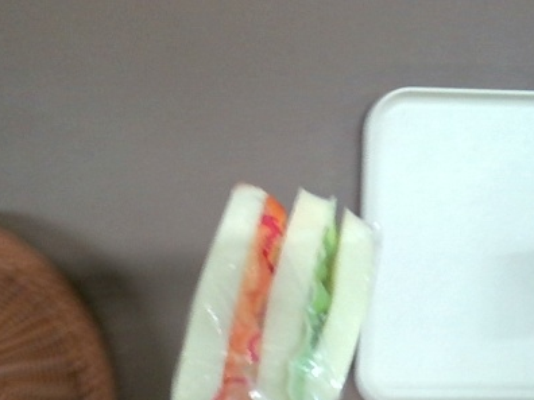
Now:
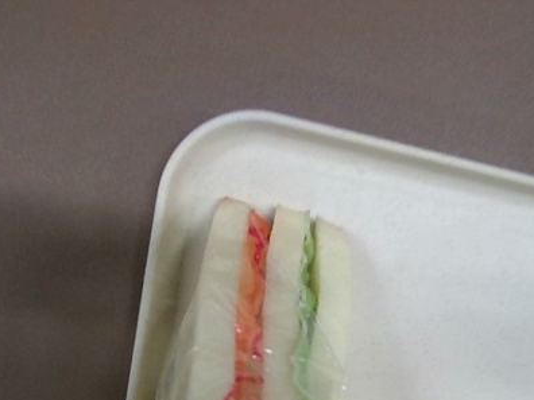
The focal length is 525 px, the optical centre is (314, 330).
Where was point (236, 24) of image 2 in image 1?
[390, 51]
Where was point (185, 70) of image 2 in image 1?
[370, 76]
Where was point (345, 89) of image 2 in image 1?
[442, 70]
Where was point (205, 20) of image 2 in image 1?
[376, 52]
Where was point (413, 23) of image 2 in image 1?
[470, 33]
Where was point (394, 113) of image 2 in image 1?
[466, 77]
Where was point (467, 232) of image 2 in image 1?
[509, 127]
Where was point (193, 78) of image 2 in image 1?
[374, 79]
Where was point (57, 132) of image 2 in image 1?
[318, 116]
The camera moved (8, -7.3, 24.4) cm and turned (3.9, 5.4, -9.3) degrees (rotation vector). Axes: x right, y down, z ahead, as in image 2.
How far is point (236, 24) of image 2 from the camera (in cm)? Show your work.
In image 1: (390, 51)
Lens distortion: small
Corrected for the turn = (390, 51) rotated by (-3.9, -5.4, 9.3) degrees = (378, 109)
Shift in x = 378 − 236 = 142 px
Pixels from centre = 378 − 314 = 64 px
Depth = (focal length × move right − pixels from centre × move ahead) / shift = (525 × 8 − 64 × 24.4) / 142 = (4200 − 1561.6) / 142 = 2638.4 / 142 = 18.6 cm
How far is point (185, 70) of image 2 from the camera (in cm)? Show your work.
In image 1: (370, 76)
Lens distortion: small
Corrected for the turn = (370, 76) rotated by (-3.9, -5.4, 9.3) degrees = (355, 128)
Shift in x = 355 − 185 = 170 px
Pixels from centre = 355 − 314 = 41 px
Depth = (focal length × move right − pixels from centre × move ahead) / shift = (525 × 8 − 41 × 24.4) / 170 = (4200 − 1000.4) / 170 = 3199.6 / 170 = 18.8 cm
